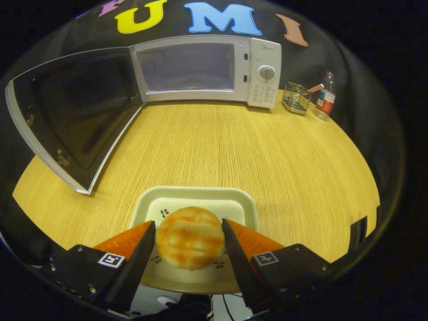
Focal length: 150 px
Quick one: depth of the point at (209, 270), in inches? 4.8 in
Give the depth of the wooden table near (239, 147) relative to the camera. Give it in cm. 26.9 cm
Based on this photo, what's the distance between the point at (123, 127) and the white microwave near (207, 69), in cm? 28.4 cm
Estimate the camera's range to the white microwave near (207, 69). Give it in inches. 12.8 in
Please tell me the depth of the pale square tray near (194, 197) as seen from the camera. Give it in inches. 7.4 in
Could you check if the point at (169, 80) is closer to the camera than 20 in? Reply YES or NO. YES
